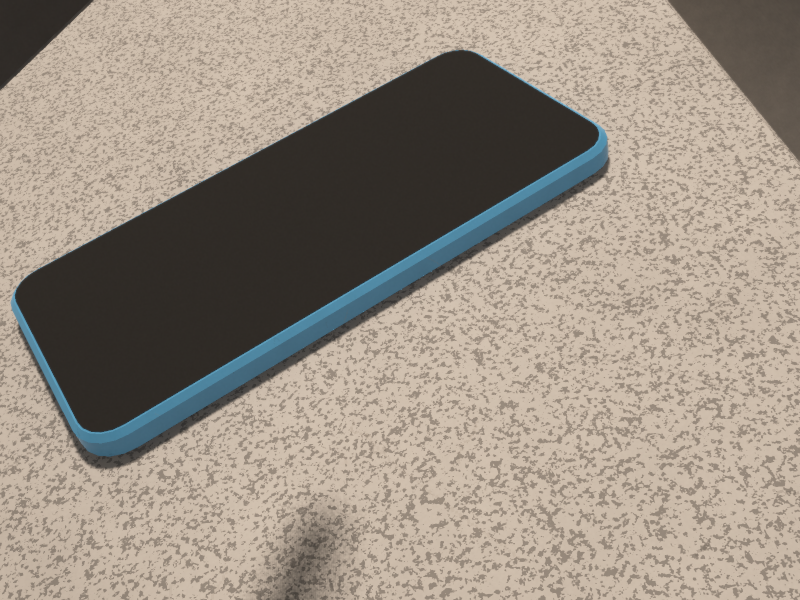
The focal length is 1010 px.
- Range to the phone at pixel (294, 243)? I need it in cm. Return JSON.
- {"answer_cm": 26}
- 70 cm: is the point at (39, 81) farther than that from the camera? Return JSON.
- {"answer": false}
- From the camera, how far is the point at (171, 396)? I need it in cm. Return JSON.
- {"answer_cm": 23}
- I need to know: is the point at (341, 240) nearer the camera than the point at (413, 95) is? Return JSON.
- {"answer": true}
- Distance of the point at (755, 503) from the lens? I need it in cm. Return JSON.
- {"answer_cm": 19}
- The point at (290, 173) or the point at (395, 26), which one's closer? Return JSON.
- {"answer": "point at (290, 173)"}
